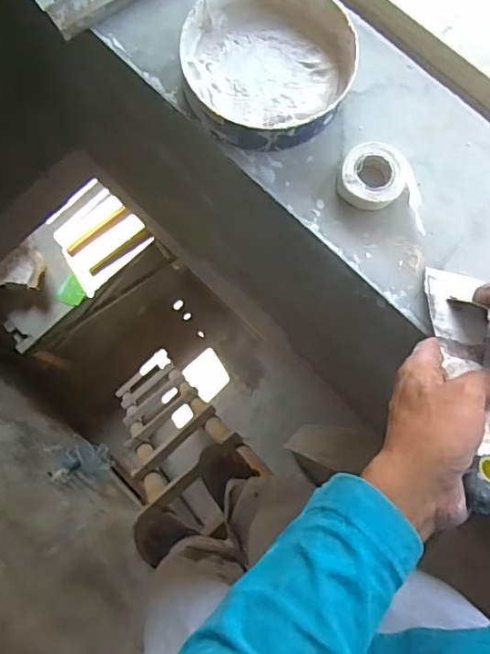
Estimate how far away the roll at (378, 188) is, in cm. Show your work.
Endpoints: (353, 147), (424, 233)
True span ~ 9.1 cm
Apparent span = sqrt((424 - 353)**2 + (233 - 147)**2) = 112 px
Focal length ~ 560 px
Depth = focal length * true span / apparent span = 560 * 9.1 / 112 = 45.5 cm
